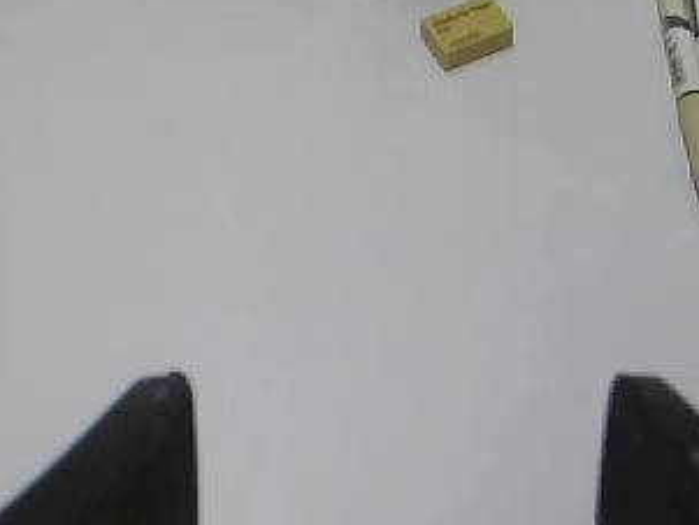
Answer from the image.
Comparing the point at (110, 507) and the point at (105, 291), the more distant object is the point at (105, 291).
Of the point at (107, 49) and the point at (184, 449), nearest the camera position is the point at (184, 449).
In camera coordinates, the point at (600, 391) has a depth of 14.6 inches.
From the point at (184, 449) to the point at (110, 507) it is 0.9 inches.
